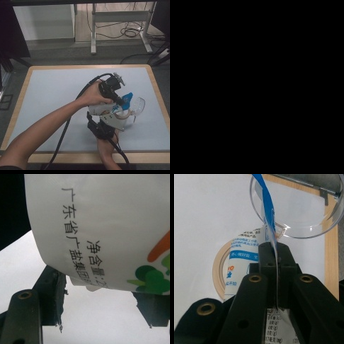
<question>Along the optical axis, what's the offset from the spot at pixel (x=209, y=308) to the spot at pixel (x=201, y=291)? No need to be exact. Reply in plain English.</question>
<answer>Estimated 7 inches.</answer>
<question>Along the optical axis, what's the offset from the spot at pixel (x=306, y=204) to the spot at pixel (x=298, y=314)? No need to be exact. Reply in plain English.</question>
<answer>Estimated -10 inches.</answer>
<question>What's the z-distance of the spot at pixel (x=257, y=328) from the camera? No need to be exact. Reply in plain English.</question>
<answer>I'd estimate 2 inches.</answer>
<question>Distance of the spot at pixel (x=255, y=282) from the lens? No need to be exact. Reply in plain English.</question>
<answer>Close to 3 inches.</answer>
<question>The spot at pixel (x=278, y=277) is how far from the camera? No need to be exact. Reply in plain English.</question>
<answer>The spot at pixel (x=278, y=277) sits about 3 inches away.</answer>
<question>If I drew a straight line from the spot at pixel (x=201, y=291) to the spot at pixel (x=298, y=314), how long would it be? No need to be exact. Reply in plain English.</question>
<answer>Around 7 inches.</answer>
